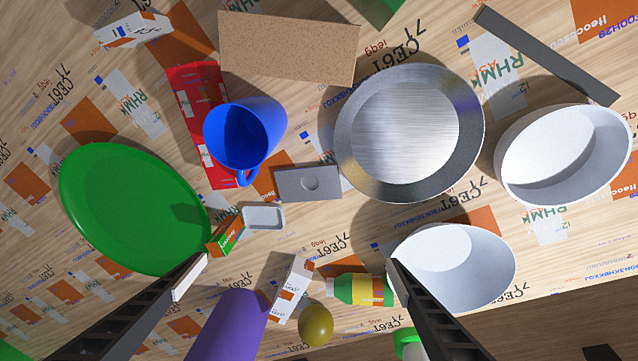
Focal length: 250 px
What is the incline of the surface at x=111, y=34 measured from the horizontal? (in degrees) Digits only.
0
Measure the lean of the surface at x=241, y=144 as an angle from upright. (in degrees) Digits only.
3
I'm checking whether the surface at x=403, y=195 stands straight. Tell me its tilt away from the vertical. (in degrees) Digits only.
46
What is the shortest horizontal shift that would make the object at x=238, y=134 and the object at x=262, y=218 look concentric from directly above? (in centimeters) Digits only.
15.5
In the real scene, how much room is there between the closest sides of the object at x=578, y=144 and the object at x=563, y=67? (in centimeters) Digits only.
1.4
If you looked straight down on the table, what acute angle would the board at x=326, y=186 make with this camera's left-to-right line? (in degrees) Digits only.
10
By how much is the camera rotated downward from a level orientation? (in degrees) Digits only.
63
